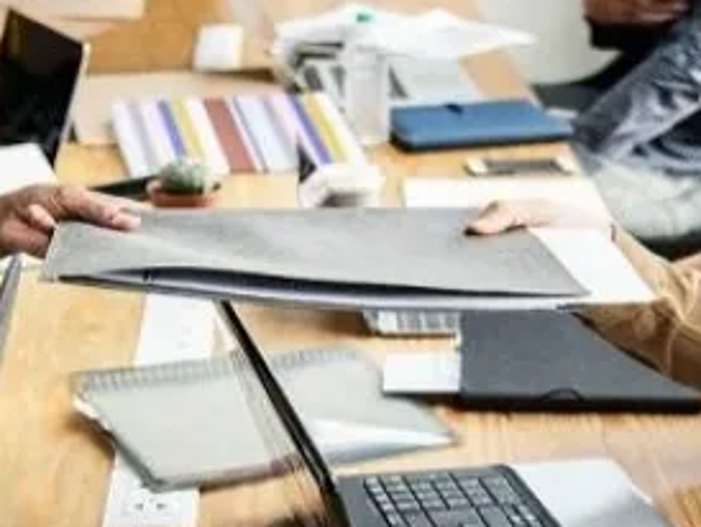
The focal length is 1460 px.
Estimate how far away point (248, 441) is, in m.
1.281
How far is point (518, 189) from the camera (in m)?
1.883
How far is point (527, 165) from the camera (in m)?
1.980
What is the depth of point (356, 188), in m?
1.676
